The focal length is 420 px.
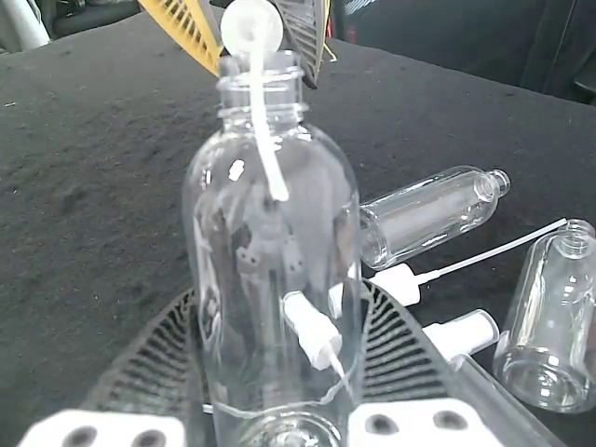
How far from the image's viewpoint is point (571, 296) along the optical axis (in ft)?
0.69

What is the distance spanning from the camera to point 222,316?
5.43 inches

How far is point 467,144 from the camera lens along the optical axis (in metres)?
0.35

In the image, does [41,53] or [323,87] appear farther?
[41,53]

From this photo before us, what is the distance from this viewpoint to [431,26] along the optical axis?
72.4 centimetres

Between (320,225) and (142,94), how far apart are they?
37.7 cm

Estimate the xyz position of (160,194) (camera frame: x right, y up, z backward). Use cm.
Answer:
(-10.2, 1.9, -32.4)

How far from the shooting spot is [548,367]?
18.8 cm

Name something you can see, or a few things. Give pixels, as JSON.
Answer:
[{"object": "clear bottle", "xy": [274, 214]}]

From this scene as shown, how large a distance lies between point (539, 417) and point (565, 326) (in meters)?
0.04

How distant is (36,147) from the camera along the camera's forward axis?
0.39 m

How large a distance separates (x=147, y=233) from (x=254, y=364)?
0.18 metres

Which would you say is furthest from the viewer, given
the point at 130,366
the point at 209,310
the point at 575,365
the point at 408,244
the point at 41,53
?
the point at 41,53

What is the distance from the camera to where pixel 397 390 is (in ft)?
0.35

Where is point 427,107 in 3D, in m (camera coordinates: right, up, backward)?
(0.124, 0.103, -0.391)

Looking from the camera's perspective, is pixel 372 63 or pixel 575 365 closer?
pixel 575 365

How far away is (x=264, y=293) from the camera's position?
0.438 ft
